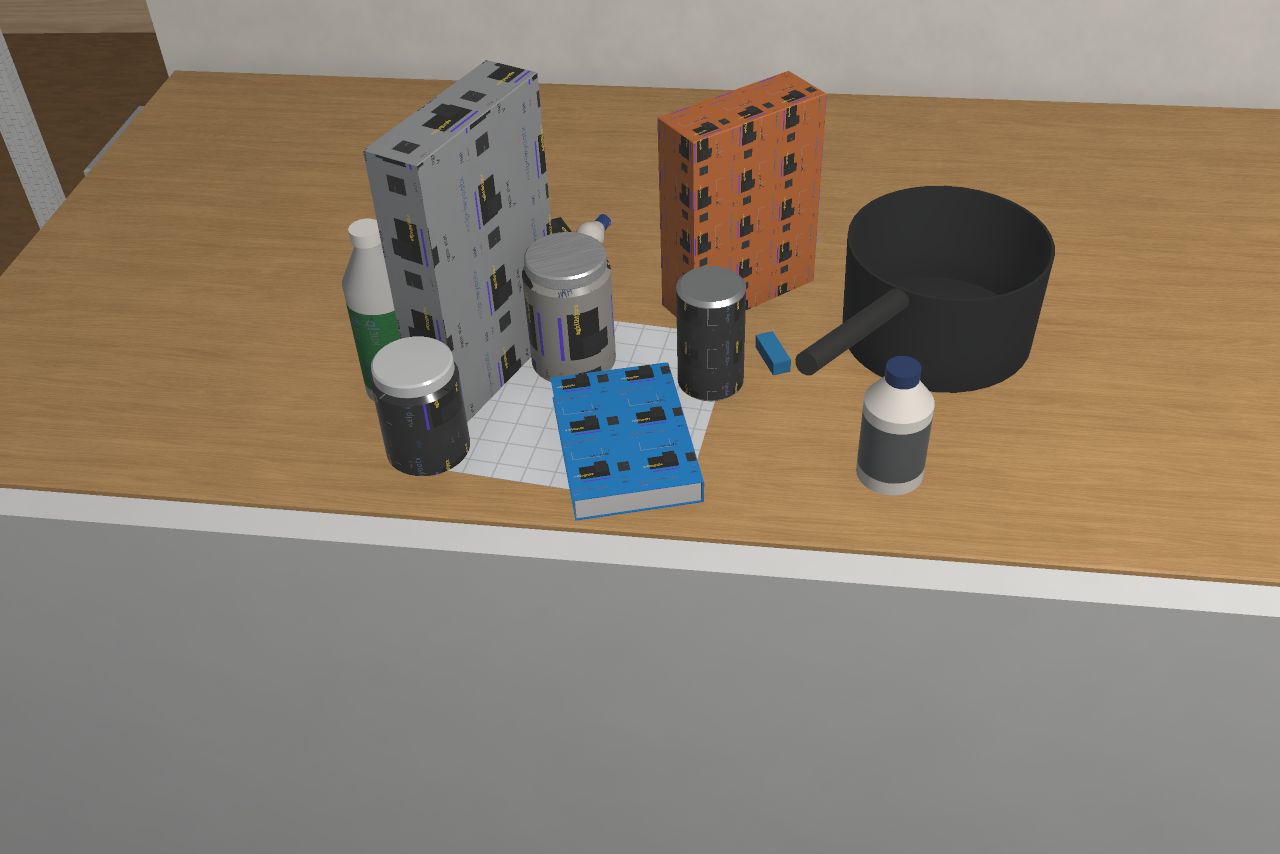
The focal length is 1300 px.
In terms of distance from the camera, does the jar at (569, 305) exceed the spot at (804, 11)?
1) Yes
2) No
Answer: 2)
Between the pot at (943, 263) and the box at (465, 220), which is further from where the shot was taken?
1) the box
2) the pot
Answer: 2)
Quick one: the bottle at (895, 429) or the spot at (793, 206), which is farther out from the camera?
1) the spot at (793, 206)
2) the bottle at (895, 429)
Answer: 1)
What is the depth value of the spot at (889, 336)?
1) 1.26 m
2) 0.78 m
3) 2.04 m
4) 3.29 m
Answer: 1)
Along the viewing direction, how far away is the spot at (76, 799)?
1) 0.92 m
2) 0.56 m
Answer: 1)
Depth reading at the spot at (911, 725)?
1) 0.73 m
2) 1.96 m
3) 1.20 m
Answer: 1)
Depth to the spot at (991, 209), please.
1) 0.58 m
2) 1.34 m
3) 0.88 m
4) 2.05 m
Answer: 2)
